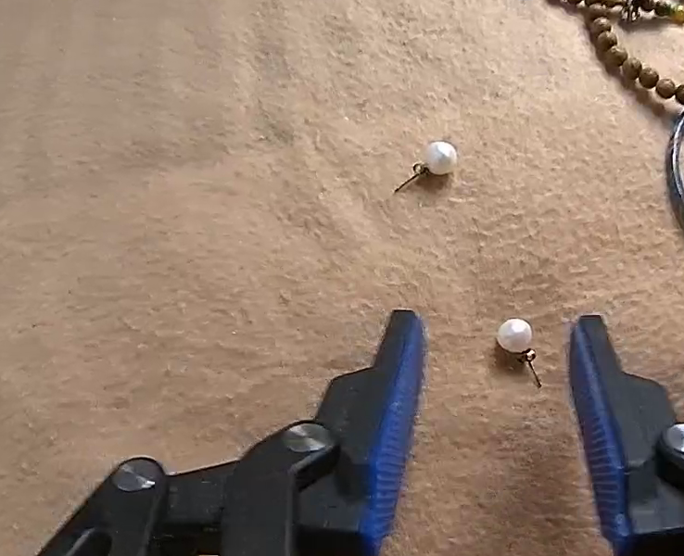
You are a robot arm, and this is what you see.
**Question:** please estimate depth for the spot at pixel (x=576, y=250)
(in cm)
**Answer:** About 14.0 centimetres

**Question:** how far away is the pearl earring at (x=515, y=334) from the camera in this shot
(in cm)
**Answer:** About 13.5 centimetres

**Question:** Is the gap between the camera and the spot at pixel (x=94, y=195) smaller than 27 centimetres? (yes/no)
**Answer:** Yes

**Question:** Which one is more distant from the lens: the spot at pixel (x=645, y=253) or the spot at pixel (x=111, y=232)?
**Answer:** The spot at pixel (x=111, y=232)

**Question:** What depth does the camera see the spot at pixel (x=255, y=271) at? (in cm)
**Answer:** About 15.0 centimetres

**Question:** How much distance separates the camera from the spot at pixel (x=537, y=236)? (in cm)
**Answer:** About 14.3 centimetres

